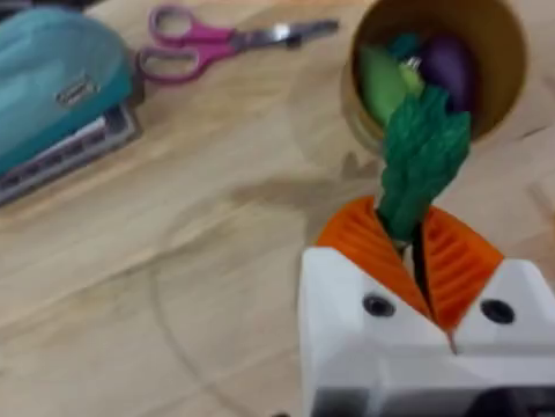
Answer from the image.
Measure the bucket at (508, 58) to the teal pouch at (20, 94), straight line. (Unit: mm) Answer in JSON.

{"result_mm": 424}

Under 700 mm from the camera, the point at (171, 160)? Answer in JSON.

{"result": true}

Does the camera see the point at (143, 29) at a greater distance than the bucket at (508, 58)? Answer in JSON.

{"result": true}

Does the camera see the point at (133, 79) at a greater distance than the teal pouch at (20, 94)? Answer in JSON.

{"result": true}

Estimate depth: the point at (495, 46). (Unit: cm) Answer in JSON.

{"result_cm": 35.9}

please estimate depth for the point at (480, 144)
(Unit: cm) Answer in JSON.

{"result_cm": 43.3}

